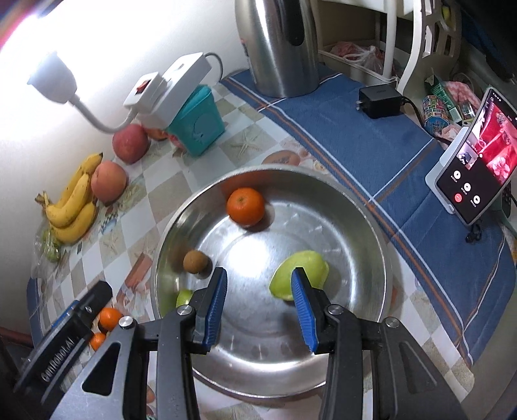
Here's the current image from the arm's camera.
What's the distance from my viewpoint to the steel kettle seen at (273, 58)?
About 9.1 inches.

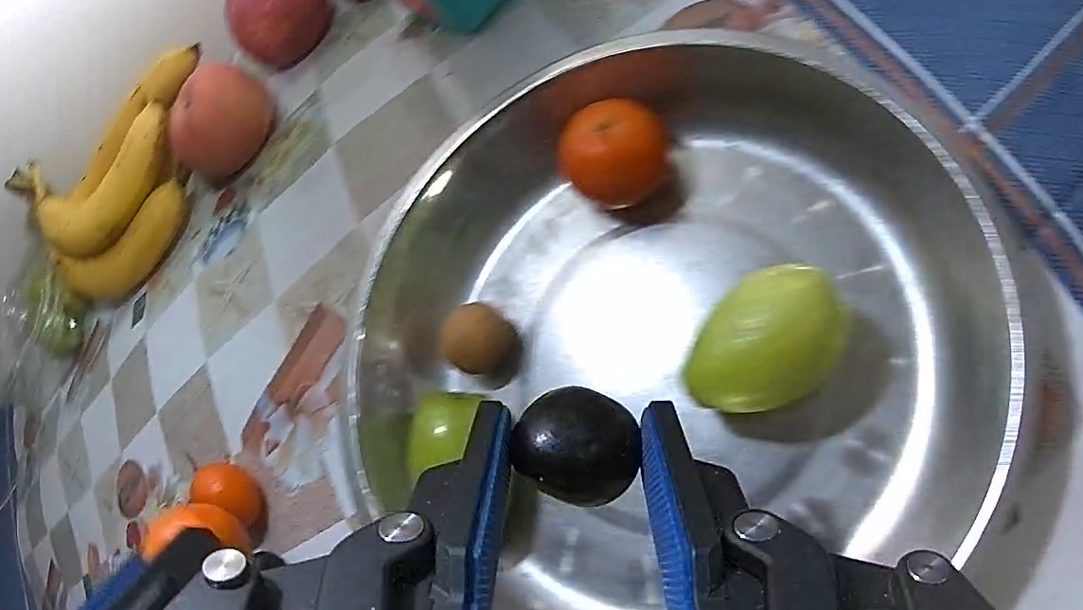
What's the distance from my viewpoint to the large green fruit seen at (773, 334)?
About 6.0 inches.

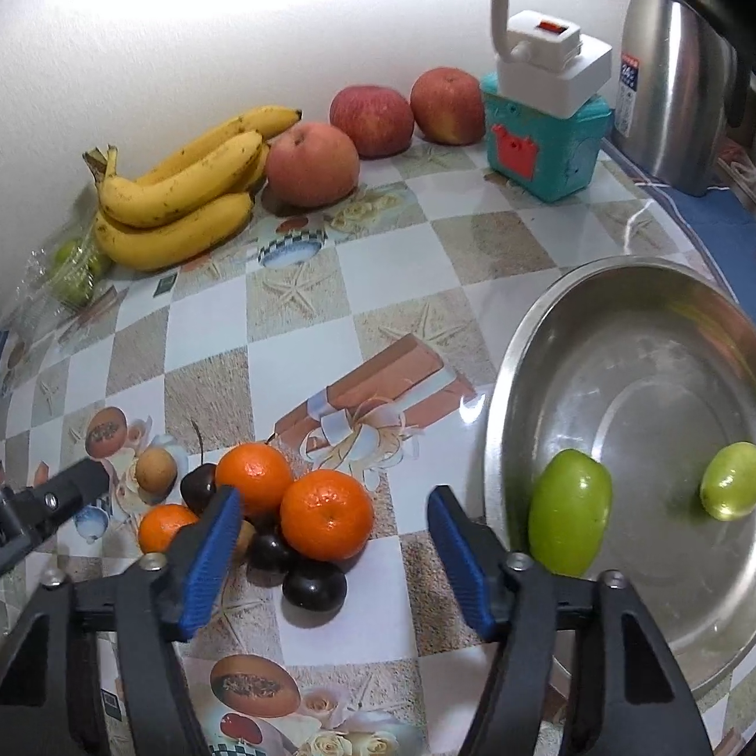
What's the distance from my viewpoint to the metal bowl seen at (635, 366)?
About 5.7 inches.

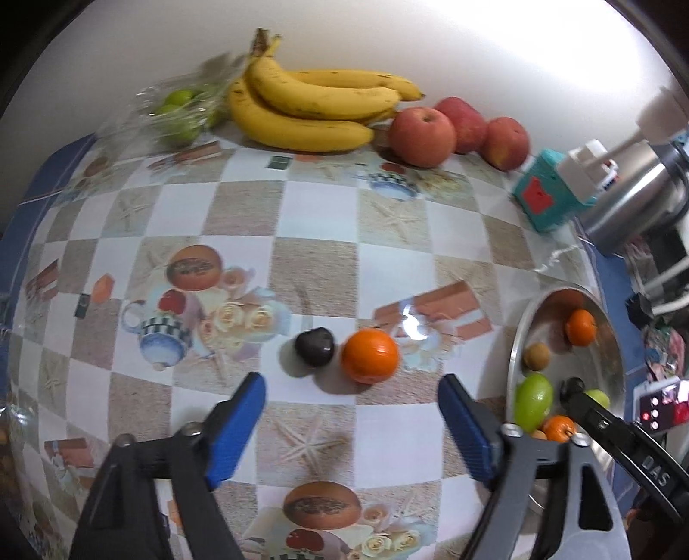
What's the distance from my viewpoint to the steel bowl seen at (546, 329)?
About 8.5 inches.

